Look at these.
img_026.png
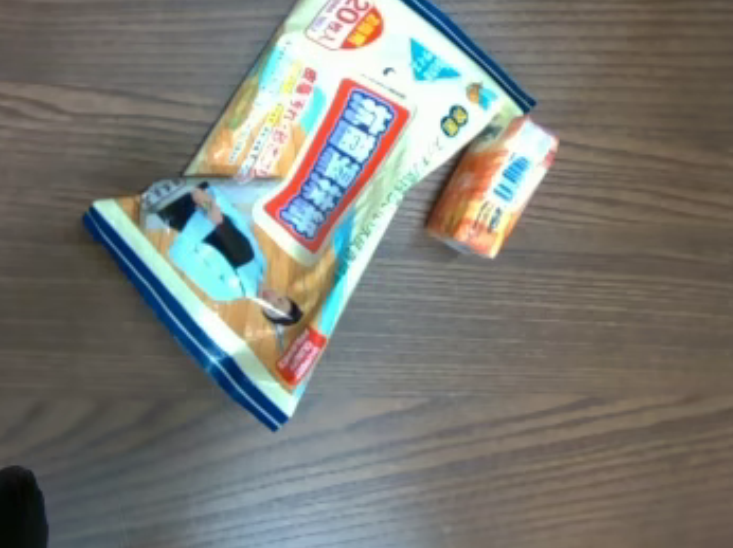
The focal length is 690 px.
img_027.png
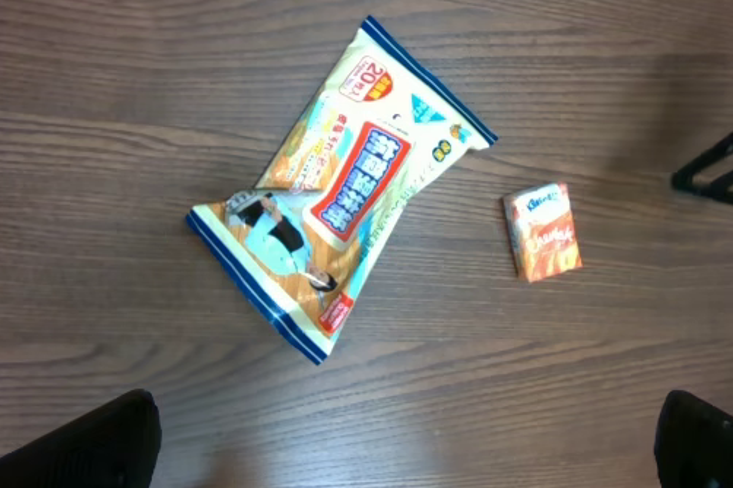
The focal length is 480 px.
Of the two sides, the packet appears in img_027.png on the right.
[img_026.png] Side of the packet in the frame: left.
